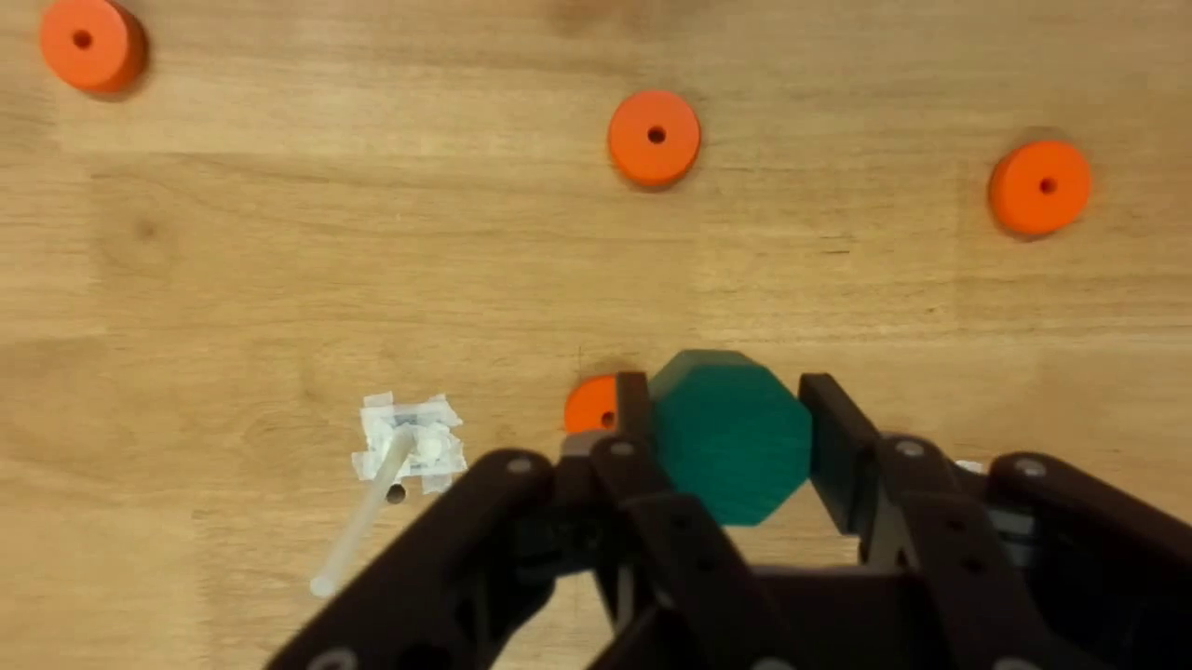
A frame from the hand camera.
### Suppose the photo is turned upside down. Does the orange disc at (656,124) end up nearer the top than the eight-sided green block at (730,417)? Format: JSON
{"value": "no"}

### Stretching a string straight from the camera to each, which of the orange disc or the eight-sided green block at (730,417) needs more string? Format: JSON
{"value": "the orange disc"}

